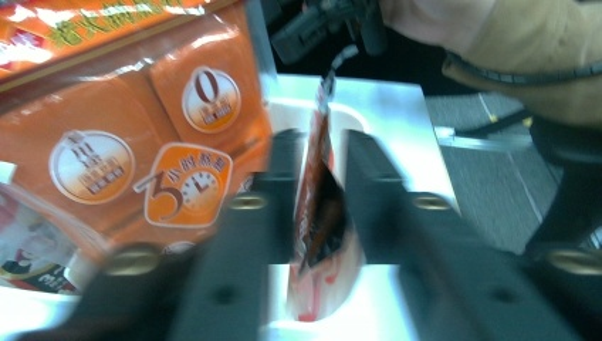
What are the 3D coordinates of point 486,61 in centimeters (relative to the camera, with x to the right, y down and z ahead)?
(18.7, -11.0, 30.8)

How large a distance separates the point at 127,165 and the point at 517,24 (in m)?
0.34

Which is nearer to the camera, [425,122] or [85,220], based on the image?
[85,220]

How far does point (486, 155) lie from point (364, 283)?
1270 mm

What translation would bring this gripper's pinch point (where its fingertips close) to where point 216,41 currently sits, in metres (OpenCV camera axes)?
(-0.050, -0.064, 0.057)

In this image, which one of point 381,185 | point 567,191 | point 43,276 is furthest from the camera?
point 567,191

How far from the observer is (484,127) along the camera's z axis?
1.31 meters

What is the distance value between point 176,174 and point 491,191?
49.62 inches

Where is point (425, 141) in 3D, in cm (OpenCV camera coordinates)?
(13.9, -3.3, 34.3)

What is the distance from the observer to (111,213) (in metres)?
0.16

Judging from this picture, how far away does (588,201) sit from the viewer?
0.36 metres

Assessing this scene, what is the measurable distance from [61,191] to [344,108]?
0.18 m

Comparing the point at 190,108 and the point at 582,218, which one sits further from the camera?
the point at 582,218

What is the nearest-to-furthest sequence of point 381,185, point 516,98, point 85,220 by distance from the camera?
1. point 381,185
2. point 85,220
3. point 516,98

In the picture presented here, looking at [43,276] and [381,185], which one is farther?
[43,276]

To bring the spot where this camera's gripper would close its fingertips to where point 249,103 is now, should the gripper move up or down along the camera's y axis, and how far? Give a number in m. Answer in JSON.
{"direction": "up", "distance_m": 0.038}

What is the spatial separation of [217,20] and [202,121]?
55 millimetres

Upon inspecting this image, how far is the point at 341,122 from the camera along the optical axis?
9.18 inches

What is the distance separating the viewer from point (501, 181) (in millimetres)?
1186

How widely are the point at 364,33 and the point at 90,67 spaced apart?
305mm

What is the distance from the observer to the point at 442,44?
325 millimetres

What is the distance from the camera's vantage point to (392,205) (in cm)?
8.4

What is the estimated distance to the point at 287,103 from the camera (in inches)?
9.13

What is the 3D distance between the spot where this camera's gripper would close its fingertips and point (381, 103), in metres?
0.30

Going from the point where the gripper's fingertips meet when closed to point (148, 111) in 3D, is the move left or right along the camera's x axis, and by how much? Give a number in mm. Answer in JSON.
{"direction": "left", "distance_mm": 82}

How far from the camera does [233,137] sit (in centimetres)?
19.5

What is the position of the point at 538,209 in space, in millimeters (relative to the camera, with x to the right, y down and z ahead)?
(863, 140, 1108)
